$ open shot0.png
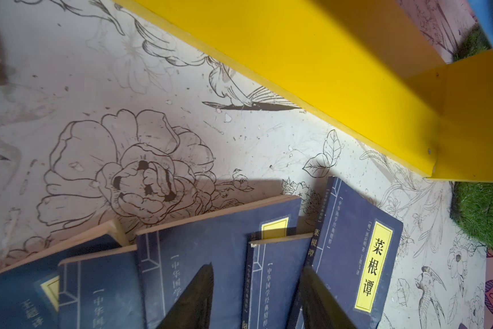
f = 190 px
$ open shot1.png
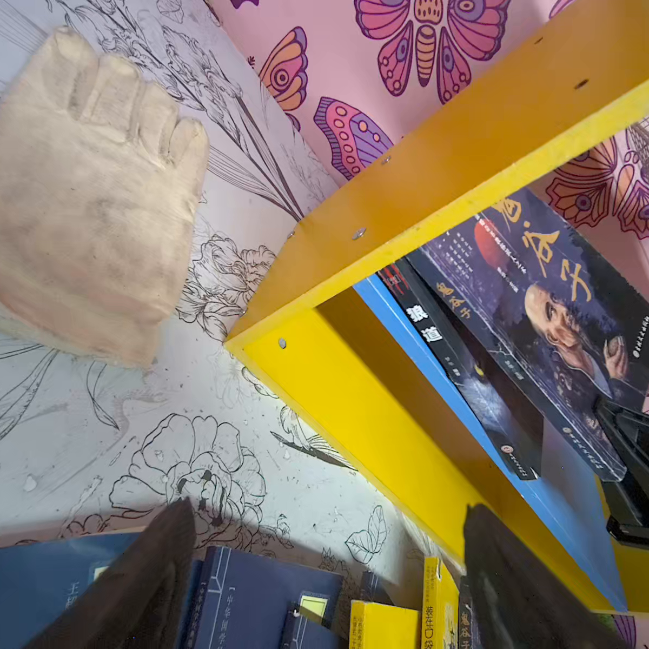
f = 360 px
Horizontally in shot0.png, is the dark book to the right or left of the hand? left
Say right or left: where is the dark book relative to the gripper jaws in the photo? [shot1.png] right
